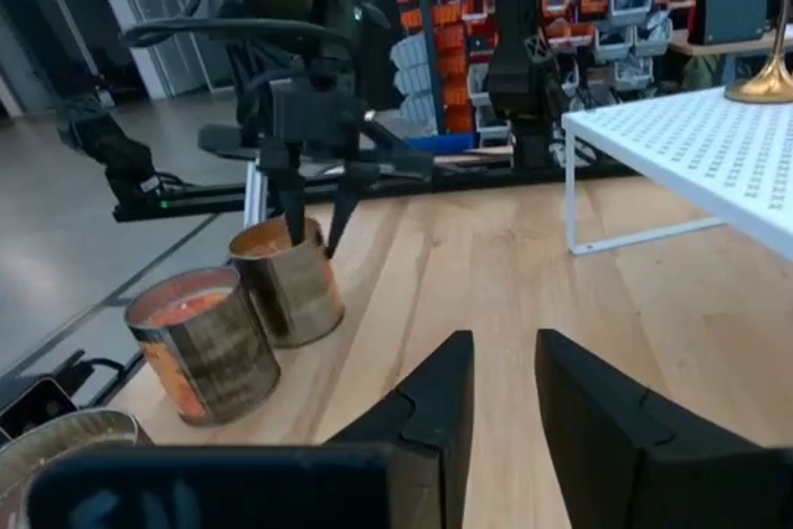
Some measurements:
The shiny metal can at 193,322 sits 29.8 cm from the camera.
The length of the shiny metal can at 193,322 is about 10.9 cm.
